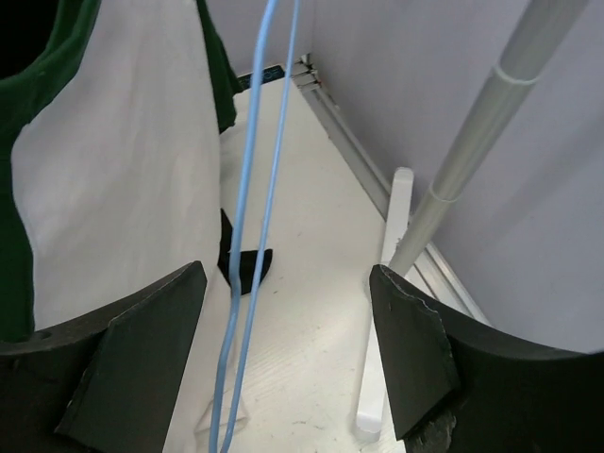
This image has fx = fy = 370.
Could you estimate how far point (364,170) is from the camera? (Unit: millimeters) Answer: Approx. 612 millimeters.
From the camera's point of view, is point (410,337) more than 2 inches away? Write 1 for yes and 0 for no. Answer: 1
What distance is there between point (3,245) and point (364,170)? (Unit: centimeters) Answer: Approx. 52.1 centimeters.
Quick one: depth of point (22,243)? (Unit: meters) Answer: Approx. 0.167 meters.
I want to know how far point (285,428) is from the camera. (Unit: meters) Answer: Approx. 0.433 meters.
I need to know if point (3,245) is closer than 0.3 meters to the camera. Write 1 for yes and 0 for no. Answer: 1
